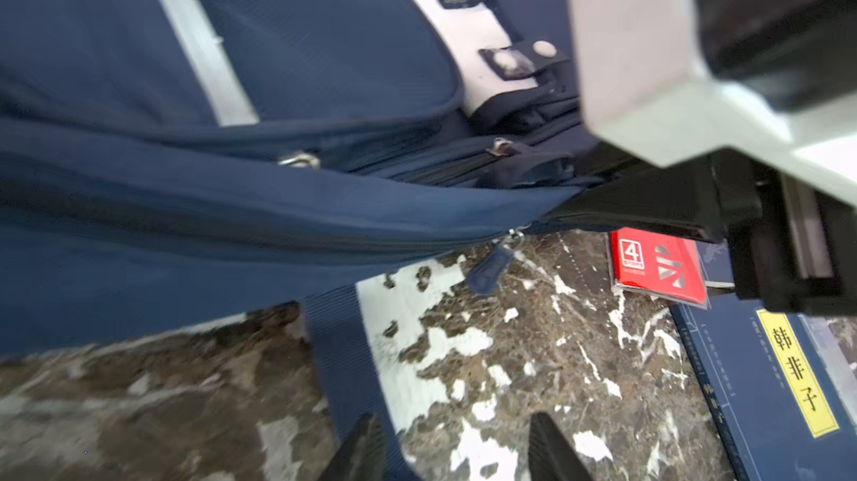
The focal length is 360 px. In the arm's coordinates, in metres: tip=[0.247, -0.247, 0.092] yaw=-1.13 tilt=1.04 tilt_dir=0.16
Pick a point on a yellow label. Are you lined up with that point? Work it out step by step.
Yellow label: pixel (803, 385)
Where the gripper would land if it went straight down: (376, 434)
Error right in the picture ≈ 0.345 m
Error up in the picture ≈ 0.034 m
Picture right, in the arm's axes = (cos(yaw), sin(yaw)) = (cos(-1.13), sin(-1.13)) = (0.427, -0.904)
Picture up, in the arm's axes = (-sin(yaw), cos(yaw)) = (0.904, 0.427)
Move = error right × picture right + error up × picture up = 0.345 × (0.427, -0.904) + 0.034 × (0.904, 0.427) = (0.178, -0.297) m
Goal = tip + move = (0.247, -0.247) + (0.178, -0.297) = (0.425, -0.544) m
Length of the move = √(0.178² + (-0.297)²) = 0.346 m
Lined up (within 0.02 m)? 0.346 ≥ 0.02, so no
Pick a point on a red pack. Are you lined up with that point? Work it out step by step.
Red pack: pixel (655, 262)
Where the gripper would land if it went straight down: (376, 434)
Error right in the picture ≈ 0.204 m
Error up in the picture ≈ 0.112 m
Picture right, in the arm's axes = (cos(yaw), sin(yaw)) = (cos(-1.13), sin(-1.13)) = (0.427, -0.904)
Picture up, in the arm's axes = (-sin(yaw), cos(yaw)) = (0.904, 0.427)
Move = error right × picture right + error up × picture up = 0.204 × (0.427, -0.904) + 0.112 × (0.904, 0.427) = (0.188, -0.137) m
Goal = tip + move = (0.247, -0.247) + (0.188, -0.137) = (0.435, -0.384) m
Length of the move = √(0.188² + (-0.137)²) = 0.233 m
Lined up (within 0.02 m)? 0.233 ≥ 0.02, so no
